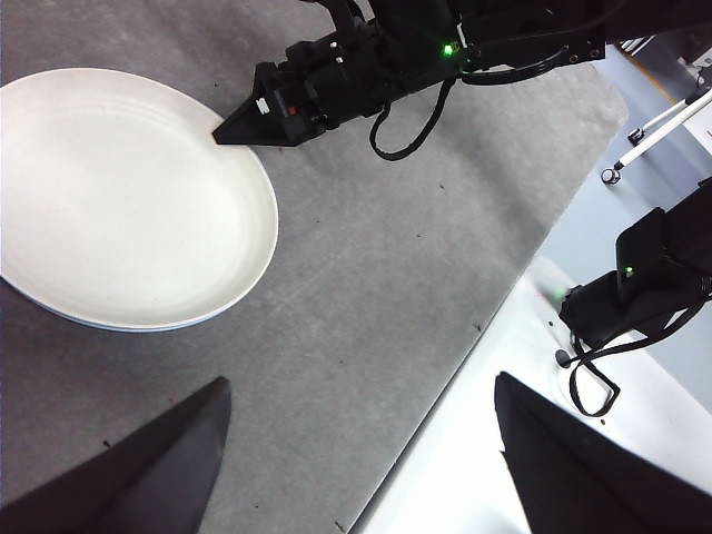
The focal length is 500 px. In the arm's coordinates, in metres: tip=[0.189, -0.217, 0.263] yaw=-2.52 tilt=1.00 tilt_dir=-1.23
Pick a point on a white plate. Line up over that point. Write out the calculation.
White plate: at (139, 225)
Going straight down, the gripper lands at: (206, 518)
Offset right in the image ≈ -0.080 m
Offset up in the image ≈ 0.177 m
Image right, in the arm's axes = (cos(yaw), sin(yaw)) = (cos(-2.52), sin(-2.52)) = (-0.813, -0.582)
Image up, in the arm's axes = (-sin(yaw), cos(yaw)) = (0.582, -0.813)
Move = offset right × image right + offset up × image up = -0.080 × (-0.813, -0.582) + 0.177 × (0.582, -0.813) = (0.168, -0.097) m
Target = tip + move = (0.189, -0.217) + (0.168, -0.097) = (0.357, -0.314) m
Distance to move = √(0.168² + (-0.097)²) = 0.194 m
Lined up before moving (within 0.02 m)? 0.194 ≥ 0.02, so no
